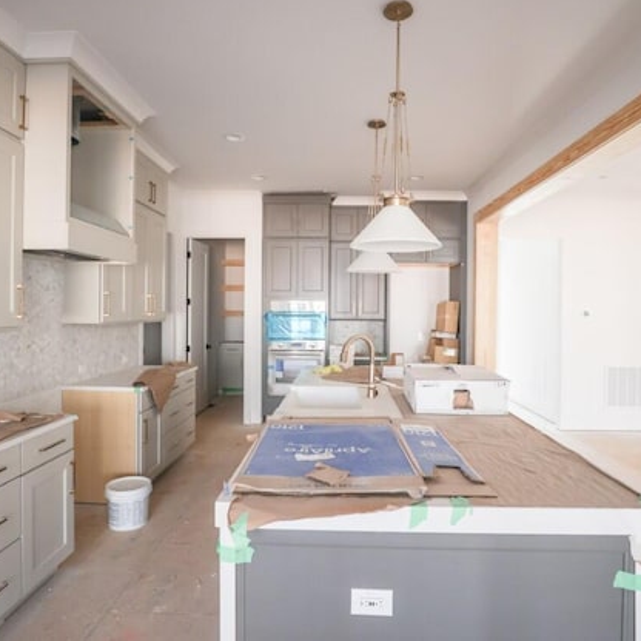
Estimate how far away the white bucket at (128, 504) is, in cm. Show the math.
Opposite edges: (128, 476), (128, 531)
Physical span ≈ 36.2 cm
Span in pixels = 531 - 476 = 55 px
Focal length ≈ 440 px
Depth = focal length * physical span / span in pixels = 440 * 36.2 / 55 = 289.6 cm
